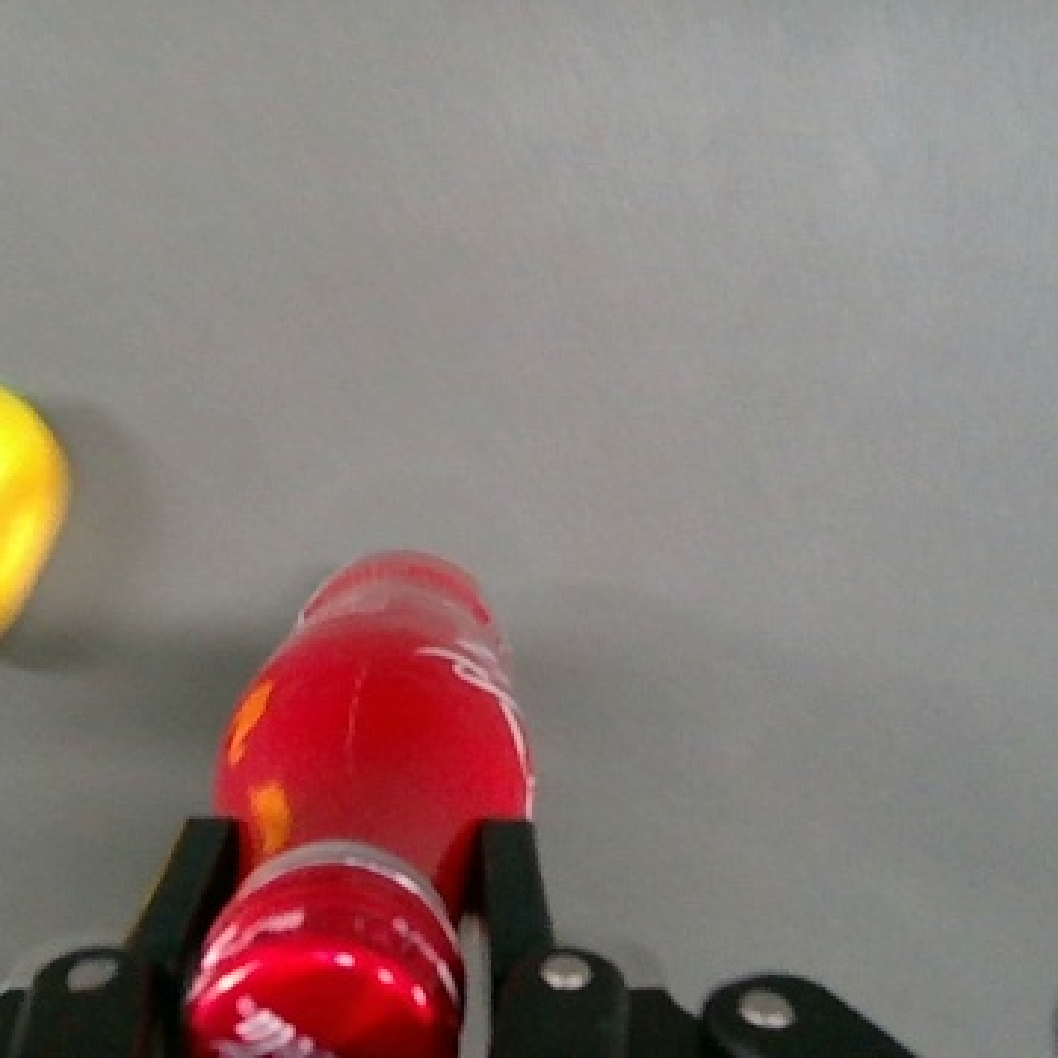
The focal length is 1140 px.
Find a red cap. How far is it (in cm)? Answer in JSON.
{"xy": [323, 1000], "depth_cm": 10.3}
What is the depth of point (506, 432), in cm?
33.3
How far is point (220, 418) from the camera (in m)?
0.337
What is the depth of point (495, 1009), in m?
0.109
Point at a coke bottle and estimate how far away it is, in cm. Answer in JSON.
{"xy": [376, 740], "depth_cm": 14.7}
